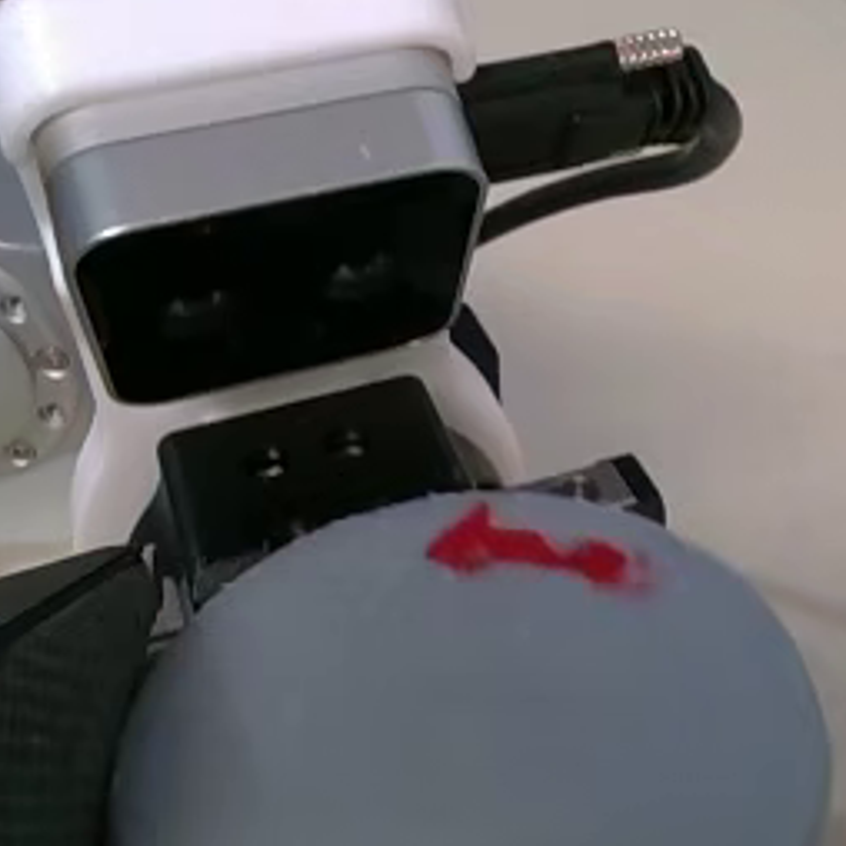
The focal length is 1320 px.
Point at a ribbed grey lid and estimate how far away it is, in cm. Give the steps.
Location: (467, 834)
Endpoints: (118, 782), (819, 834)
Span in the image = sqrt((819 - 118)^2 + (834 - 782)^2) = 703 px
Actual span: about 4.6 cm
Depth = focal length * actual span / span in the image = 1320 * 4.6 / 703 = 8.6 cm
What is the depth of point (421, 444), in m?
0.150
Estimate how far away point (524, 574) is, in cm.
9.7
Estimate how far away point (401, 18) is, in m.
0.124
